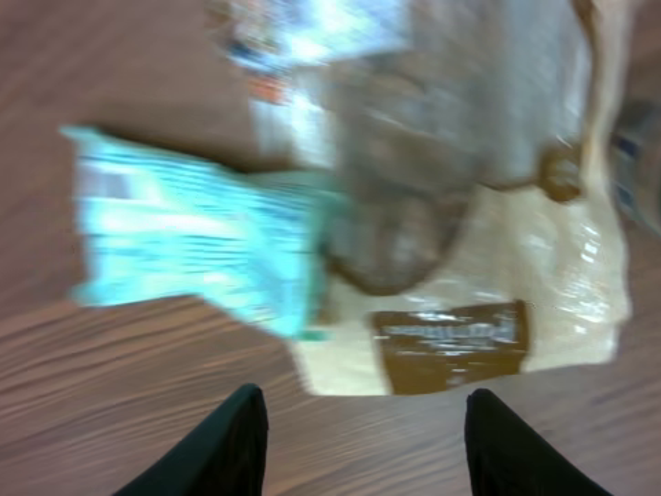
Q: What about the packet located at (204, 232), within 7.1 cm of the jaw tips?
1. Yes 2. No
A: 2
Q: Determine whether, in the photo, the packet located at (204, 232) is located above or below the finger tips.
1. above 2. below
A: 1
